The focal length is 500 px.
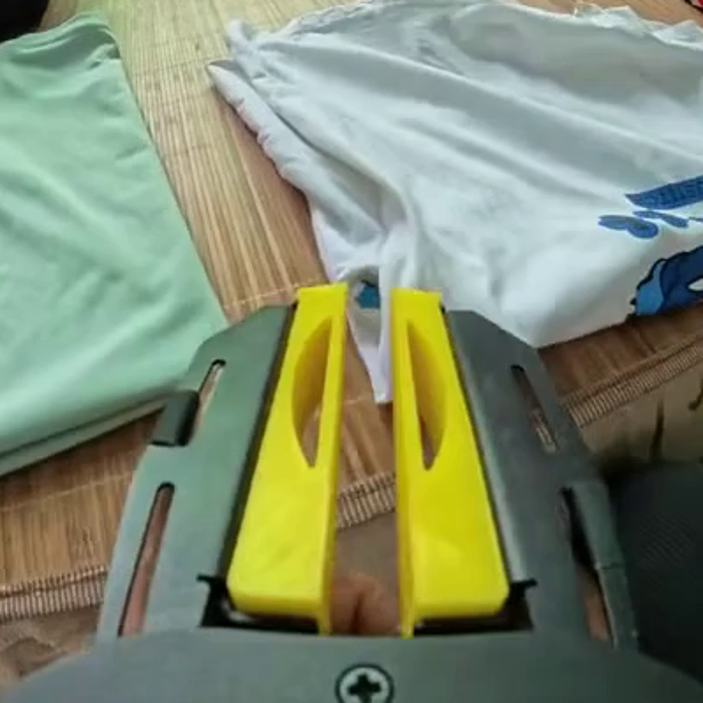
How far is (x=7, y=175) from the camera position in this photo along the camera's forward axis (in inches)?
12.15

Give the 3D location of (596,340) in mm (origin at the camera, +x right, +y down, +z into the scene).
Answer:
(140, -4, 264)

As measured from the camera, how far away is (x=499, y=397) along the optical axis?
91 millimetres

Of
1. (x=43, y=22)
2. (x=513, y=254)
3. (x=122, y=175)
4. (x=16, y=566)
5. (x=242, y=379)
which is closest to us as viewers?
(x=242, y=379)

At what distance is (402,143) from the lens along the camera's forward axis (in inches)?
11.96

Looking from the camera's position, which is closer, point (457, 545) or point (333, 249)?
point (457, 545)

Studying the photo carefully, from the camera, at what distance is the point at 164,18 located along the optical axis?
47.4 centimetres

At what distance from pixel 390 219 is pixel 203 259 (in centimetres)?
11.3

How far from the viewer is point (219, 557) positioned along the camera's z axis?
0.222 feet

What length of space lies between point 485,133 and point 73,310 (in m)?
0.30

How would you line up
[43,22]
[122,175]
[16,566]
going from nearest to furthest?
1. [16,566]
2. [122,175]
3. [43,22]

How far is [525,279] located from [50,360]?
25.7 cm

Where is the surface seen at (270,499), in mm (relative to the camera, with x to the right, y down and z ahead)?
(-13, 23, 76)

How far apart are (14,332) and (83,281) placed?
0.05 m

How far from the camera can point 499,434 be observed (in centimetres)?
8.4

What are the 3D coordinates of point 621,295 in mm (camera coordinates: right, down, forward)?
(151, -29, 253)

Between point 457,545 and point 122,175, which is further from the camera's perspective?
point 122,175

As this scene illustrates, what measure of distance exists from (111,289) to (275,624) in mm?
245

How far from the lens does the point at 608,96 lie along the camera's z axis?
0.39 metres

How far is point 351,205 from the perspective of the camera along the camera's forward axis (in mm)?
271

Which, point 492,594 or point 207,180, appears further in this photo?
point 207,180

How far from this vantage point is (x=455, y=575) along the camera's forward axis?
67mm

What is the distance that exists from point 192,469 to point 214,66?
0.41 metres
